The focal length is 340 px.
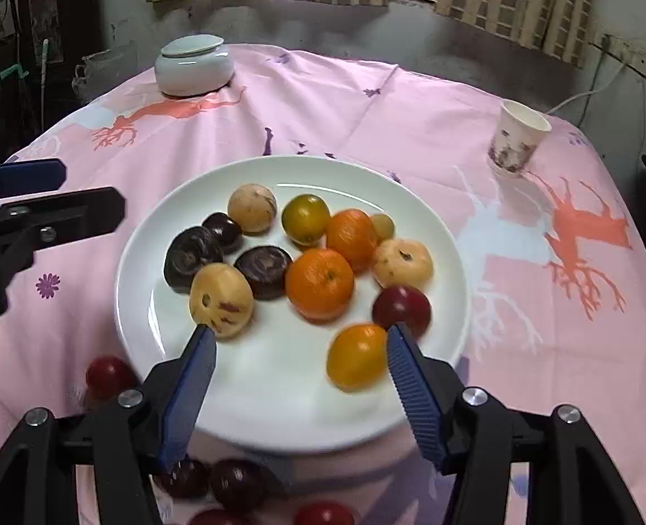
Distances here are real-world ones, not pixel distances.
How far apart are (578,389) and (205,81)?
2.023 feet

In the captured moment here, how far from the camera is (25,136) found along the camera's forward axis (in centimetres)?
125.6

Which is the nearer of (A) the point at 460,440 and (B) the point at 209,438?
(A) the point at 460,440

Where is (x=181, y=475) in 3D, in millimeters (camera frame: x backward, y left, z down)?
(-149, 75, 118)

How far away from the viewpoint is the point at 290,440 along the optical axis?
0.539 feet

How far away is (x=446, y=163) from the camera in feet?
1.280

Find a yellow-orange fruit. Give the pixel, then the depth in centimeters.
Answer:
(355,356), 18.8 centimeters

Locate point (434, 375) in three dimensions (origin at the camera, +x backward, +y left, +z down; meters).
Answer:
(-0.090, -0.032, 0.032)

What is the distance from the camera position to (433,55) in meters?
0.915

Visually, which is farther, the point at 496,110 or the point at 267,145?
the point at 496,110

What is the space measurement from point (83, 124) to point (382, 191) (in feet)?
1.534

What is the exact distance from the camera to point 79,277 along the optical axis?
246mm

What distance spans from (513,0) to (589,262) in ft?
2.507

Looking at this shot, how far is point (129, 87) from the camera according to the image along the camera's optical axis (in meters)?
0.494

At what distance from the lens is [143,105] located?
18.28 inches

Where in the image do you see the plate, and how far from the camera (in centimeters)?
(263, 403), 19.7 centimeters

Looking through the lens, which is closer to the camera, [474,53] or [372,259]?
[372,259]

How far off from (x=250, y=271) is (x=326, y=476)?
0.478 feet

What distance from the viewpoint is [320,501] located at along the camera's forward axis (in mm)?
165
